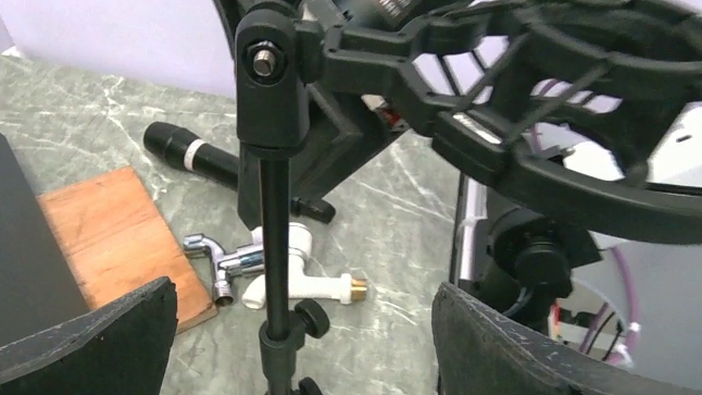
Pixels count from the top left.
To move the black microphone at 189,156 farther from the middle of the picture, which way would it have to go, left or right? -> Left
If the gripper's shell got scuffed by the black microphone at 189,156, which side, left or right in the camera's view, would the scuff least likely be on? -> Right
